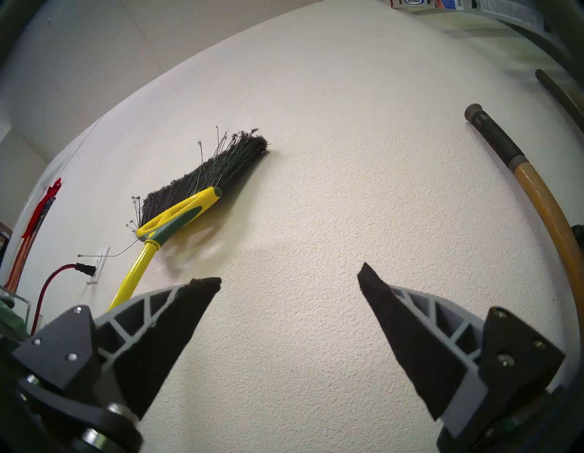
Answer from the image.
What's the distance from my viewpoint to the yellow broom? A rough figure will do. around 48 cm
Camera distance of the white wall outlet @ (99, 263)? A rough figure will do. around 59 cm
